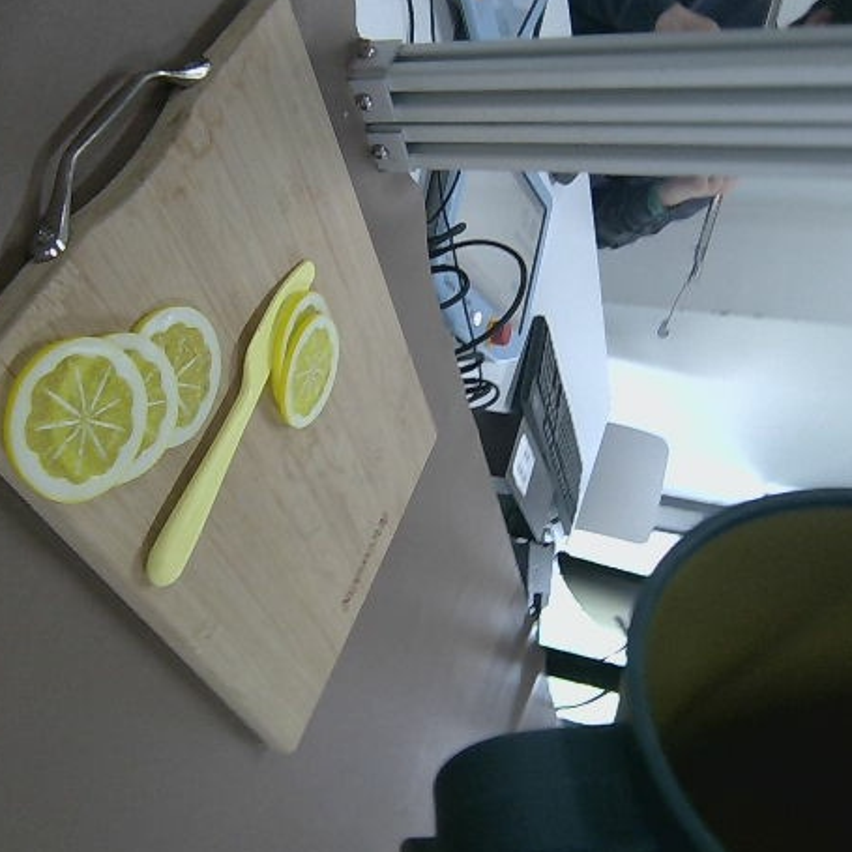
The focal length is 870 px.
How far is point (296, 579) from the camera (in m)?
0.48
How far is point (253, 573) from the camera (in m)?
0.44
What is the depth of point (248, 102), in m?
0.38
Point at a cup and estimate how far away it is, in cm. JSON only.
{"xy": [807, 708], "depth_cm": 15.9}
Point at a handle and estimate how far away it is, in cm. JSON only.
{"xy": [171, 553], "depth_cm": 36.2}
